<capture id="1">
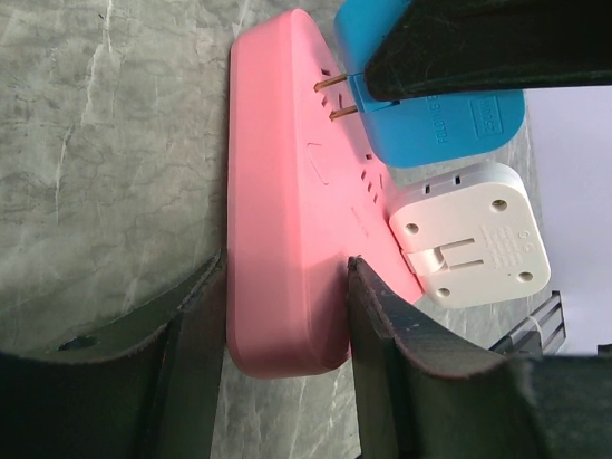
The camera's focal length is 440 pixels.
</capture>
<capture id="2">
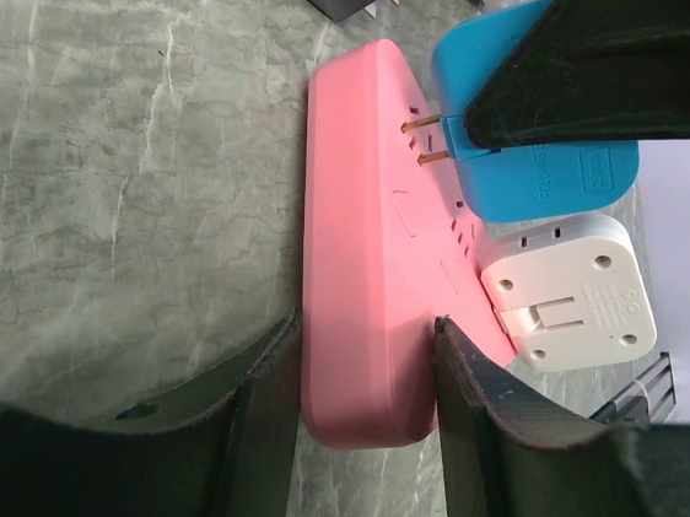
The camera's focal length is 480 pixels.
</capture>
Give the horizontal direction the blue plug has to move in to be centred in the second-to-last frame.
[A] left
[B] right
A
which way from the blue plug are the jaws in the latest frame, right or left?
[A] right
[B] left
B
